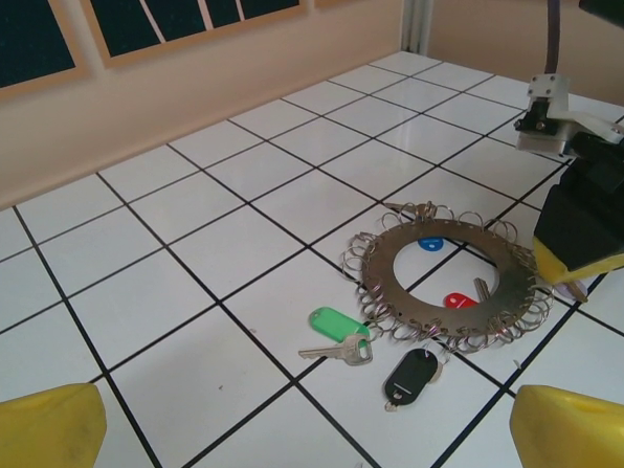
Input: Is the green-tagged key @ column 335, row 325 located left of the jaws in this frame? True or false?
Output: False
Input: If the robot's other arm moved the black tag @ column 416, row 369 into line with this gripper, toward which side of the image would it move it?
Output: Left
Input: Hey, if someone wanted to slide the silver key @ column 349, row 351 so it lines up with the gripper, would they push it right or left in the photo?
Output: Left
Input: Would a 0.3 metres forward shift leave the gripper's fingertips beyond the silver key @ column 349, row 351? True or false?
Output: True
